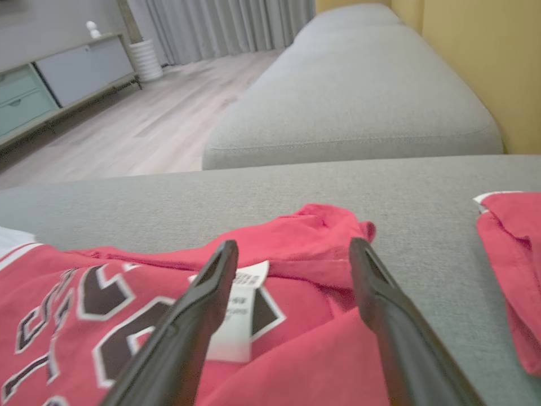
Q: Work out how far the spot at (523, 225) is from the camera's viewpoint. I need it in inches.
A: roughly 5.9 in
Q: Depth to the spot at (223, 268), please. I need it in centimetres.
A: roughly 9.1 cm
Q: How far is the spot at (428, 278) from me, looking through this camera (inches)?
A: roughly 6.9 in
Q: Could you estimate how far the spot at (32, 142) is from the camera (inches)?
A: roughly 82.7 in
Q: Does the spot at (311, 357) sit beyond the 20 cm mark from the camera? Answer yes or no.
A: no
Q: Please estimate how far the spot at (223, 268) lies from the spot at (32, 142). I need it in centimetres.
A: roughly 266.3 cm
